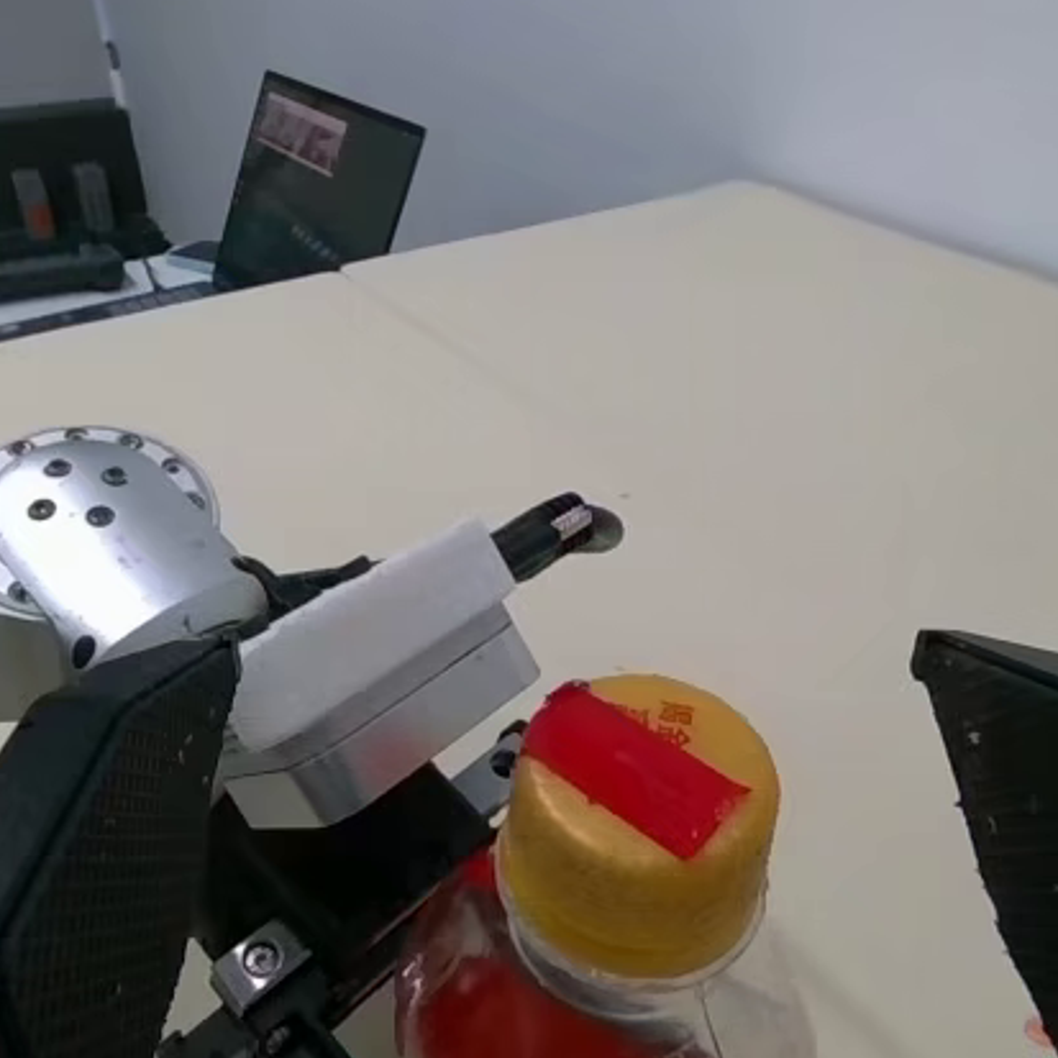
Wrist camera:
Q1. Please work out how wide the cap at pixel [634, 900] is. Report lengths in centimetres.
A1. 2.9 centimetres

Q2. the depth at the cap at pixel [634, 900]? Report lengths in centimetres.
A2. 10.9 centimetres

